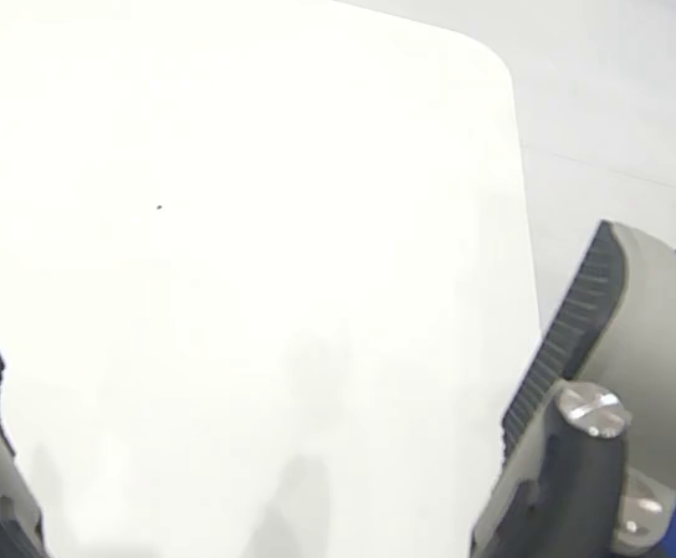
Q1. For this image, determine the depth of the spot at column 165, row 377. (Unit: centimetres) Number only.
A1. 28.5

Q2. How far is the spot at column 515, row 87 from me, looking through this camera in centimetres? Number only.
A2. 167.2

Q3. Which has more distance from the camera: the spot at column 403, row 216 or the spot at column 307, row 481?
A3. spot at column 403, row 216

Q4. depth from camera for the spot at column 157, row 154
(Unit: centimetres) Number only.
A4. 35.6

